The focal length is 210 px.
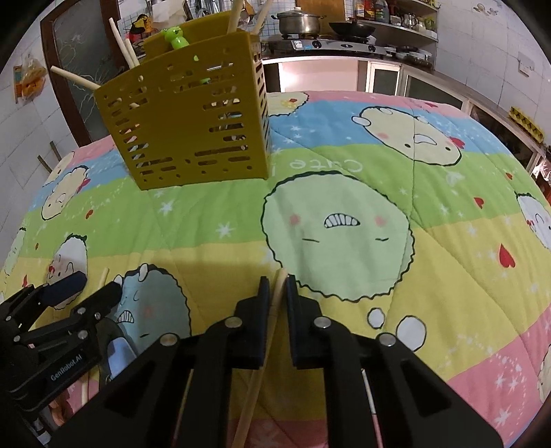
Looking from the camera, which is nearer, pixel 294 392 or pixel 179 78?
pixel 294 392

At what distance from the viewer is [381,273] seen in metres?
0.121

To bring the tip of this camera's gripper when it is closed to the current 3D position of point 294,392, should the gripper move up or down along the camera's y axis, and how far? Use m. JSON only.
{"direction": "down", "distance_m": 0.050}

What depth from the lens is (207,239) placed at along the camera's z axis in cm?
15.0

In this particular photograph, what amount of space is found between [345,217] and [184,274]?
0.121 m

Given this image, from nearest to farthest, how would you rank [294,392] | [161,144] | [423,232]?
[294,392] → [423,232] → [161,144]

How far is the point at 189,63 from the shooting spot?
4.30 inches

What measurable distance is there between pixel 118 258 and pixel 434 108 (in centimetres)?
53.1

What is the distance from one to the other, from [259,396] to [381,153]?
0.760ft

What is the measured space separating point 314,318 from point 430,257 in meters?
0.104

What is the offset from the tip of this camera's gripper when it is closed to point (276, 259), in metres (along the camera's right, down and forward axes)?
(-0.001, -0.015, 0.006)

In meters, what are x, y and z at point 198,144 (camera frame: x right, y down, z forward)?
(-0.067, -0.070, 0.165)

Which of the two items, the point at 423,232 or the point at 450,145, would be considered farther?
the point at 450,145

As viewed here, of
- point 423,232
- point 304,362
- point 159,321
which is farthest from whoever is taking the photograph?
point 423,232

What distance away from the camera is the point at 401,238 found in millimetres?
134

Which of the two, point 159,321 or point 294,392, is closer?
point 294,392

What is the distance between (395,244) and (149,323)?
0.178 m

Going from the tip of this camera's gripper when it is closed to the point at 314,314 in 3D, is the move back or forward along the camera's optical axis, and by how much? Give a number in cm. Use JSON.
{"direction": "back", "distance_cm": 4.2}

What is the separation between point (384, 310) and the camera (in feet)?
0.352

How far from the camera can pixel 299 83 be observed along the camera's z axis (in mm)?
954

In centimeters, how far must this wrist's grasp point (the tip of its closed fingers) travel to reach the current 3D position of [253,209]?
6.2

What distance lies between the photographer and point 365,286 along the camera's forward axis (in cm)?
11.8

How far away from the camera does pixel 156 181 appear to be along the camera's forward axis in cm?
19.6

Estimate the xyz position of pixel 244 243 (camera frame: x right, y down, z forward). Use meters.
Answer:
(-0.022, 0.012, 0.145)

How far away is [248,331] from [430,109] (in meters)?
0.438

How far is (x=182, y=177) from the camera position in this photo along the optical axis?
191mm

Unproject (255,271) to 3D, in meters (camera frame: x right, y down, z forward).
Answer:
(-0.013, 0.028, 0.132)
